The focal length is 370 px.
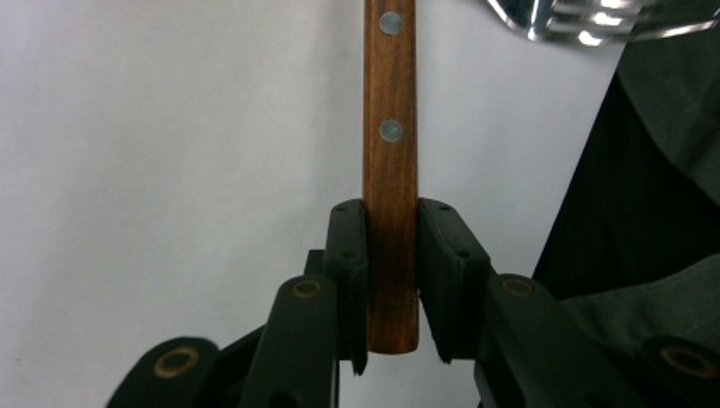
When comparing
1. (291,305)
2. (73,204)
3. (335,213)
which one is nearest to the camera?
(291,305)

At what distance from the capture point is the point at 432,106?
0.407ft

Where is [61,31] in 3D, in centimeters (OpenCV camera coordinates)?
(-9.6, -5.6, 11.8)

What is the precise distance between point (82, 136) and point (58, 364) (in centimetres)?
7.6

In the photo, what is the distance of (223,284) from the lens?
4.85 inches

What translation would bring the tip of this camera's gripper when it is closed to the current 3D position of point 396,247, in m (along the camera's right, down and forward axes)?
(-0.002, 0.004, -0.025)

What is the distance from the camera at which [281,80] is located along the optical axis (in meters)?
0.121

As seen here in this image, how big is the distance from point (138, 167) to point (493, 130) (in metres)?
0.119

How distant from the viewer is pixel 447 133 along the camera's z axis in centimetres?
12.5

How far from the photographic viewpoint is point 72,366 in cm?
12.2

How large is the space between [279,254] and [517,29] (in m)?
0.110

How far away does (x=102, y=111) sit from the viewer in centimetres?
11.9

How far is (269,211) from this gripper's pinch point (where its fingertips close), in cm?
4.2

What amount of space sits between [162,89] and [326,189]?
0.063 metres

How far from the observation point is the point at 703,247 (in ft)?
0.587

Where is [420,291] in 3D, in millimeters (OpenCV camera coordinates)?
(15, 21, 90)

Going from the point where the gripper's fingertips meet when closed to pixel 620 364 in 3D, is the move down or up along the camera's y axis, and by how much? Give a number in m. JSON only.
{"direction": "down", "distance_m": 0.017}

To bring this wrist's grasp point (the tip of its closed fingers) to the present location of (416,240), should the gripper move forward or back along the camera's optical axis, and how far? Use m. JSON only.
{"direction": "back", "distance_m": 0.023}

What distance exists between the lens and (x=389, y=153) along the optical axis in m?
0.085

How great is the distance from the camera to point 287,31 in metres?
0.121

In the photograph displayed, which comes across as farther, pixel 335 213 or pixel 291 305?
pixel 335 213

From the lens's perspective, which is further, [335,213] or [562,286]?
[562,286]

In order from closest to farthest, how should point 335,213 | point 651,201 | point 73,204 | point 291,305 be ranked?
point 291,305
point 335,213
point 73,204
point 651,201

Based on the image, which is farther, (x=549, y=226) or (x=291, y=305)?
(x=549, y=226)

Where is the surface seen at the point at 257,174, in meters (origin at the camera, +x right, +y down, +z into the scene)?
(-0.034, -0.010, 0.122)

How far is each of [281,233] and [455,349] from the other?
0.071 metres

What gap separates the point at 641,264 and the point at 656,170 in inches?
1.91
